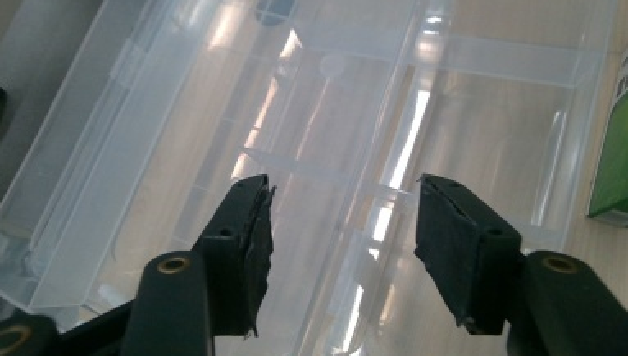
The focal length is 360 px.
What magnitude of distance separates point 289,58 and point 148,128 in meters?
0.18

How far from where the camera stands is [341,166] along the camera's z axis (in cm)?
33.0

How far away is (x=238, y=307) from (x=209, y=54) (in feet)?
1.29

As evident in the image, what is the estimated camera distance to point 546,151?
0.28 metres

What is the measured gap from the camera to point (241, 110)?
0.38 metres

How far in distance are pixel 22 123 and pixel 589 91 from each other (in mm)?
1733

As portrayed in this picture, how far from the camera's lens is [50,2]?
152.4 cm

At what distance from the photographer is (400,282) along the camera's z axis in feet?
0.95

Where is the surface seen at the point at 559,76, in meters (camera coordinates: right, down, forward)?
(0.206, -0.085, 0.300)

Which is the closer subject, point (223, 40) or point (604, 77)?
point (604, 77)

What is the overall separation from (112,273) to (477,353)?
0.35 meters

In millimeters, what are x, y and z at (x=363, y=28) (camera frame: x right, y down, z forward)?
(50, -153, 366)

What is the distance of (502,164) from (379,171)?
0.327ft

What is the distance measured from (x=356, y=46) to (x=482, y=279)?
0.33m

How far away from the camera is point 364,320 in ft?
0.95

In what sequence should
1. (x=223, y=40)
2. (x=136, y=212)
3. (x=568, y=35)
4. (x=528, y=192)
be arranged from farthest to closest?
(x=223, y=40)
(x=136, y=212)
(x=568, y=35)
(x=528, y=192)

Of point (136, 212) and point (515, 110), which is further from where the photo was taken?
point (136, 212)

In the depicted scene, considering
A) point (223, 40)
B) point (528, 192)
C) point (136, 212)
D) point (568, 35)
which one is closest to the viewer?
point (528, 192)

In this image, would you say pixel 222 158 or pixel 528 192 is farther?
pixel 222 158

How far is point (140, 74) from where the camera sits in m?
0.43

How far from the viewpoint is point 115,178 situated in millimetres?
398

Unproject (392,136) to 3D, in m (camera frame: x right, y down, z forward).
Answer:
(0.071, -0.037, 0.325)

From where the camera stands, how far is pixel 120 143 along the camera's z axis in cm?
40.9
